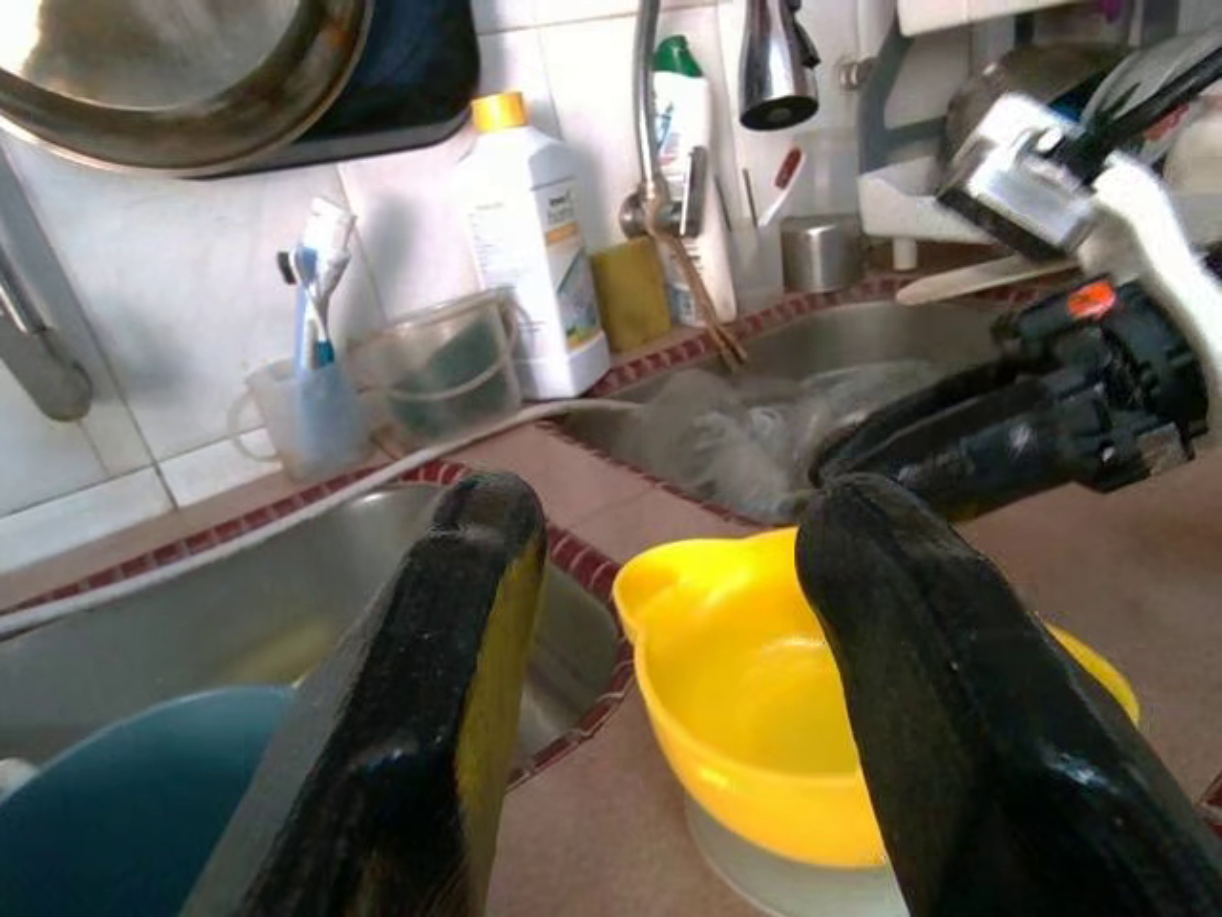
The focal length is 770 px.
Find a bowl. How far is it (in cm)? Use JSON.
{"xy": [736, 667], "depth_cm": 25.4}
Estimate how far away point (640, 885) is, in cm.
22.2
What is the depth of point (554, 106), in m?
0.651
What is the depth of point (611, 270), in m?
0.682
